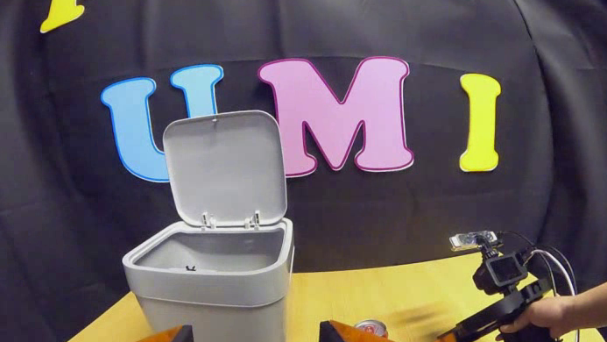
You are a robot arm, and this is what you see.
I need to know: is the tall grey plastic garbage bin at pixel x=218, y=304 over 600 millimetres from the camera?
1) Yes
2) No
2
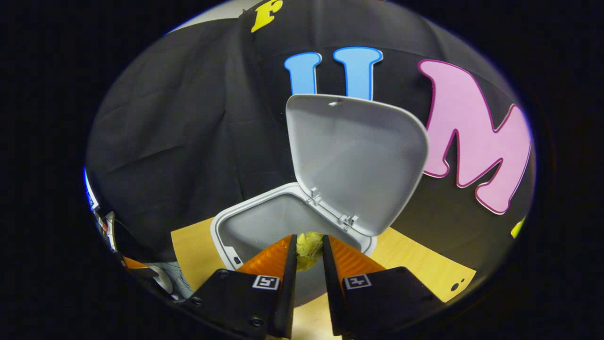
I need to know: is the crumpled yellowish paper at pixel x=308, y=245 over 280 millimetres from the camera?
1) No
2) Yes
1
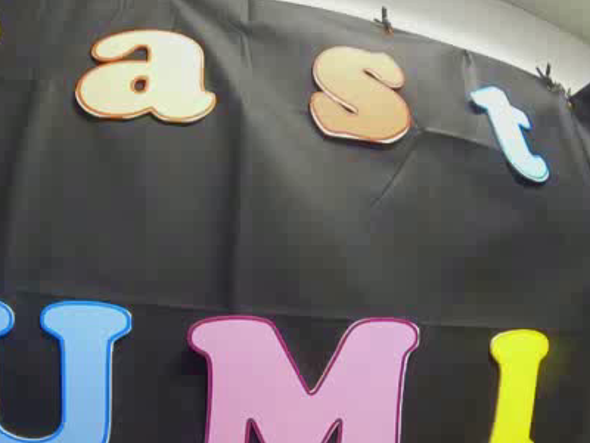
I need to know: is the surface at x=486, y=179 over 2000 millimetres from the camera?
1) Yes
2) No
2
